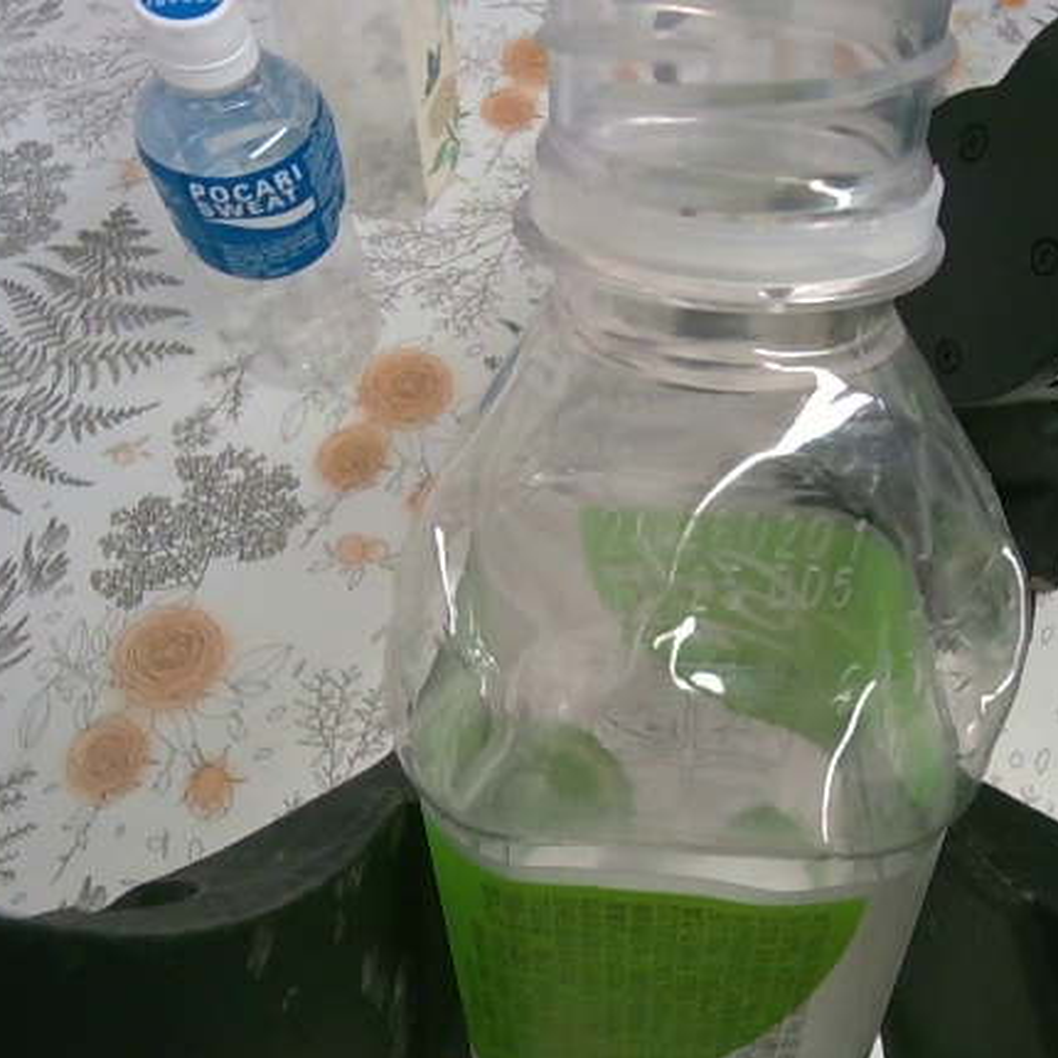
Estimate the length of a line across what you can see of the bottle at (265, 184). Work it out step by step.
Real size ≈ 5.9 cm
Opposite edges: (168, 208), (340, 167)
Apparent size = sqrt((340 - 168)^2 + (208 - 167)^2) = 177 px
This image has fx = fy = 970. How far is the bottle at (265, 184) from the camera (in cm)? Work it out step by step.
Depth = focal length * real size / apparent size = 970 * 5.9 / 177 = 32.3 cm
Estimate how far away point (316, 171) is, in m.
0.328
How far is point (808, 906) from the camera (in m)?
0.087
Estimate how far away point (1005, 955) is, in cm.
7.9
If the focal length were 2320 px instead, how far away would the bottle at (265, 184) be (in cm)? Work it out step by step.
Depth = focal length * real size / apparent size = 2320 * 5.9 / 177 = 77.3 cm
